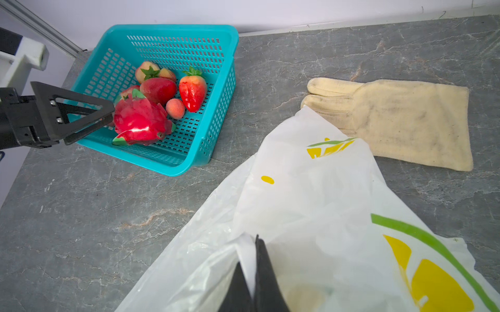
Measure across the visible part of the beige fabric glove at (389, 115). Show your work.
Physical span ≈ 12.9 cm
Edge pixels: (384, 156), (394, 80)
Span in the image = sqrt((394 - 384)^2 + (156 - 80)^2) = 77 px
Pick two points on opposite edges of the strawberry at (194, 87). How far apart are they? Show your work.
Physical span ≈ 5.9 cm
Edge pixels: (180, 93), (206, 84)
Span in the image = sqrt((206 - 180)^2 + (93 - 84)^2) = 28 px
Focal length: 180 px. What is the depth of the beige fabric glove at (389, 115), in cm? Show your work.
Distance = focal length * physical span / span in the image = 180 * 12.9 / 77 = 30.2 cm
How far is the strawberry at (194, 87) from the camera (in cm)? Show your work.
Distance = focal length * physical span / span in the image = 180 * 5.9 / 28 = 37.9 cm
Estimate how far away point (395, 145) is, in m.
0.281
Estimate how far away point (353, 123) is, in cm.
30.5
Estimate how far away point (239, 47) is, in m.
0.433
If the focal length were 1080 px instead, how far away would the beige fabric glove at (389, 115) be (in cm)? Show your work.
Distance = focal length * physical span / span in the image = 1080 * 12.9 / 77 = 180.9 cm
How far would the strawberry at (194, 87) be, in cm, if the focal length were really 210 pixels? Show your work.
Distance = focal length * physical span / span in the image = 210 * 5.9 / 28 = 44.2 cm
